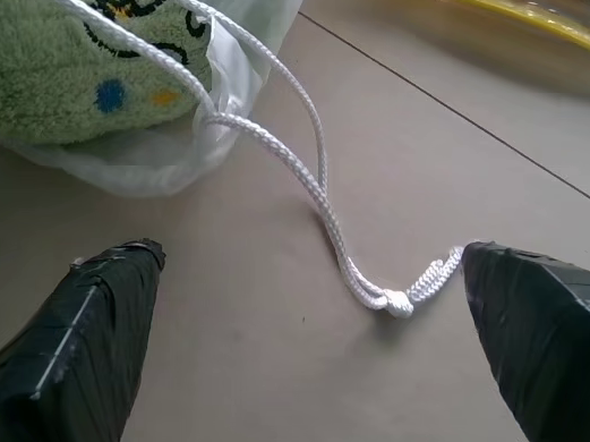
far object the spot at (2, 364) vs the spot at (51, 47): The spot at (51, 47)
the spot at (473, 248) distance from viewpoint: 10.1 cm
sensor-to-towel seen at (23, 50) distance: 12.3 cm
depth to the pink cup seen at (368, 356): No pink cup visible
